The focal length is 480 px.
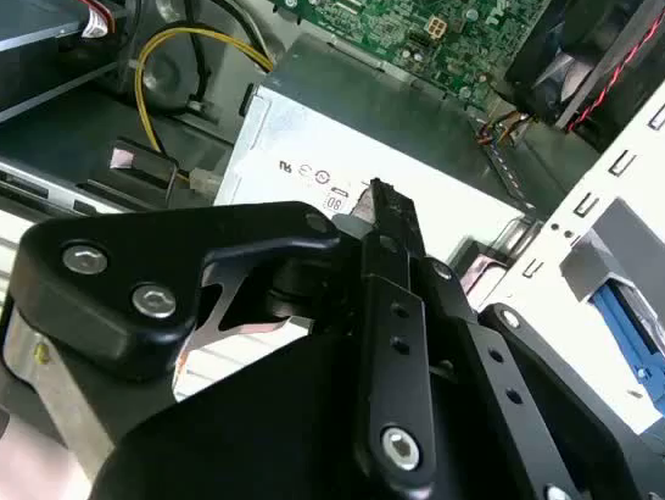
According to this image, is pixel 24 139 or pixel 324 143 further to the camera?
pixel 24 139

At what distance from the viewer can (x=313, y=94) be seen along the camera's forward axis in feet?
0.724

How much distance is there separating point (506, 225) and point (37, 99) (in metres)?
0.252

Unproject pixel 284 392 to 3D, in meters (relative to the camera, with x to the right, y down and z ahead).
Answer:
(-0.007, 0.022, 0.074)

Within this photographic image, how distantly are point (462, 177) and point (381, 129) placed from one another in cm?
4.3

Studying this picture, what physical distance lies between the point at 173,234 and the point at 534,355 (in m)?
0.079

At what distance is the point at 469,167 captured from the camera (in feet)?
0.785

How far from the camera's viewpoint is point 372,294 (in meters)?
0.094

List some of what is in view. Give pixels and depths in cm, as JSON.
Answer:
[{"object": "mobo", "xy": [448, 4], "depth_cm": 30.0}, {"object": "PSU", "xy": [375, 138], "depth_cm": 21.0}]

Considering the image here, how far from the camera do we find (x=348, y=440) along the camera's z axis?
6.5 cm

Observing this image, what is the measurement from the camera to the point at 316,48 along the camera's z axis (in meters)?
0.304

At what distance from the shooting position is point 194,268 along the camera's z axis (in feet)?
0.274

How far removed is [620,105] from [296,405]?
0.631 ft

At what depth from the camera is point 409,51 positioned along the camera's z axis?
12.50 inches

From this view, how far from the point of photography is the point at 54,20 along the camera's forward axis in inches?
10.00

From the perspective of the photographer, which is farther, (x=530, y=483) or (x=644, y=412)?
(x=644, y=412)

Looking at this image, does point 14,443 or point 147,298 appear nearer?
point 147,298

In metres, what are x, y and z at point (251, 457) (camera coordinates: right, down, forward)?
(-0.010, 0.027, 0.062)
